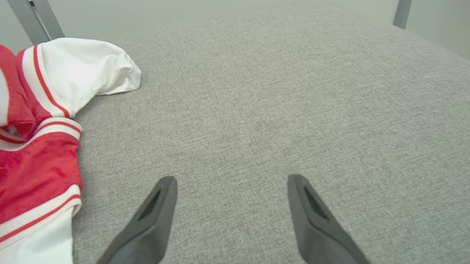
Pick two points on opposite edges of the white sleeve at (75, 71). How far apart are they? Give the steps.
Physical size ~ 7.4 cm
Edges: (48, 83), (124, 51)
Size in the image = sqrt((124 - 48)**2 + (83 - 51)**2) = 82 px
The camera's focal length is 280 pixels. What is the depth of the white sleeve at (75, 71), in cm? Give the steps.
Depth = focal length * physical size / size in the image = 280 * 7.4 / 82 = 25.3 cm
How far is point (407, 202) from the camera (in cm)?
16.5
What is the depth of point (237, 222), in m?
0.165
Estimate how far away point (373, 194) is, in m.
0.169
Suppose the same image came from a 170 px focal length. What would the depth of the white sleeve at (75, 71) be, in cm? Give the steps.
Depth = focal length * physical size / size in the image = 170 * 7.4 / 82 = 15.3 cm
